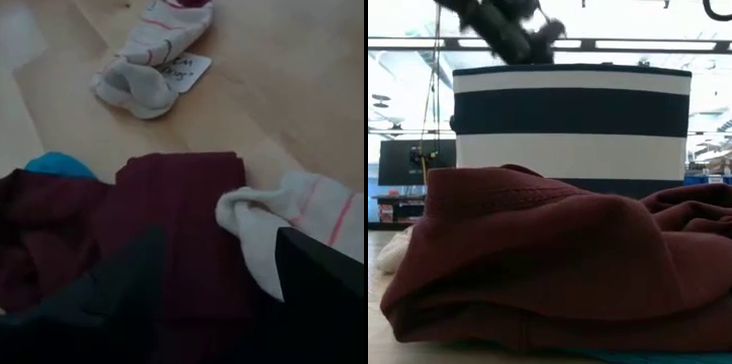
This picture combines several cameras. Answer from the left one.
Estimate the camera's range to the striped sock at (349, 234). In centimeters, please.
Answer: approximately 16 cm
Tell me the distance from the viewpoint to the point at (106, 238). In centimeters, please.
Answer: approximately 18 cm
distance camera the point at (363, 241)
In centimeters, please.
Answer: approximately 16 cm
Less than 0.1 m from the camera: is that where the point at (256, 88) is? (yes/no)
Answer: no
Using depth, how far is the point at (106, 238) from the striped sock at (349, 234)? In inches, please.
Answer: approximately 4 in
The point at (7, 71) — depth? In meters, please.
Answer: approximately 0.35 m
